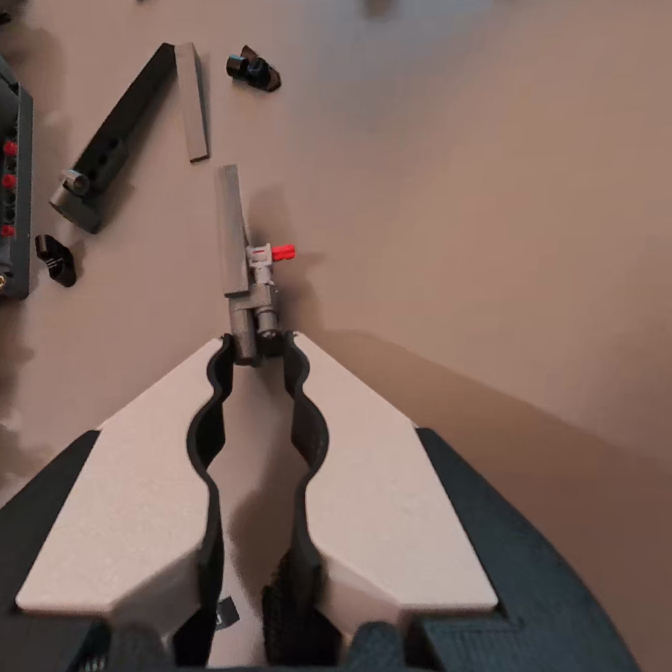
- Can you tell how far pixel (75, 515) is from the camera in centimetres?
- approximately 6.6 cm
- pixel (455, 240) further from lens than pixel (612, 442)
- yep
- Depth reading at pixel (175, 327) in centimetres?
- approximately 16.9 cm
- Distance of pixel (287, 363) from the lens in centimetres?
- approximately 12.5 cm
- Please report the distance between the lens and pixel (516, 319). Use centimetres.
- approximately 16.0 cm
